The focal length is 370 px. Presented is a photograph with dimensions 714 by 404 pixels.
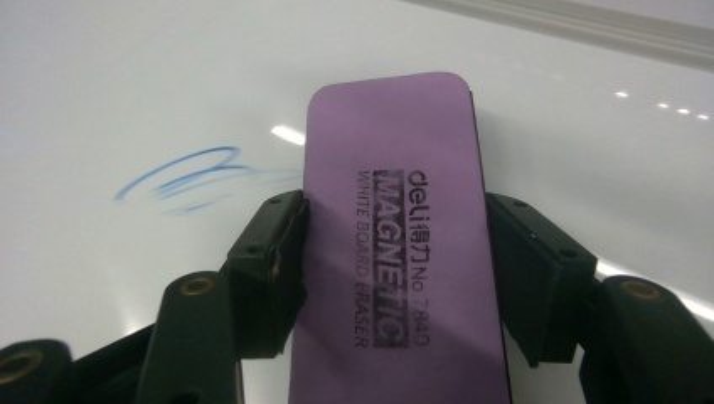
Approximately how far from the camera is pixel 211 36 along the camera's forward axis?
0.17m

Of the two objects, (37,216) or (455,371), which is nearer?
(455,371)

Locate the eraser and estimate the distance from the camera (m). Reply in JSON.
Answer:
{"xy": [399, 244], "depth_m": 0.086}

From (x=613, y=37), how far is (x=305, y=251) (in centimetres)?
14.2

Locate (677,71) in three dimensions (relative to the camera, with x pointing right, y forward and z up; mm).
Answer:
(115, 130, 47)

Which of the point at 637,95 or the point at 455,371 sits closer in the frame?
the point at 455,371

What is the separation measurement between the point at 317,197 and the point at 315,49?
9.3 centimetres

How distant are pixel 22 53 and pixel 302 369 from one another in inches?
9.00

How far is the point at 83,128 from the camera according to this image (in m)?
0.17

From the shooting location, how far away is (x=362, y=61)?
153 mm

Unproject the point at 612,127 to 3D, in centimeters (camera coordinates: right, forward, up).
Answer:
(8.9, 12.7, 2.6)

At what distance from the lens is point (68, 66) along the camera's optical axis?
18.2cm

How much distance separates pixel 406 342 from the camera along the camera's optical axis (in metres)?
0.08

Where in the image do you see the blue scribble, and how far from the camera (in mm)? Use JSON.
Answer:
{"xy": [192, 177], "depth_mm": 147}

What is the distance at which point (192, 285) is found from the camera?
0.214ft

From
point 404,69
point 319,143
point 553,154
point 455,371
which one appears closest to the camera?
point 455,371

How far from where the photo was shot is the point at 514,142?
131 mm

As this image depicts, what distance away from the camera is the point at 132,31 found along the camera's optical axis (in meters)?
0.18

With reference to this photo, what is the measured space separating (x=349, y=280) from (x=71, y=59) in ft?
0.64
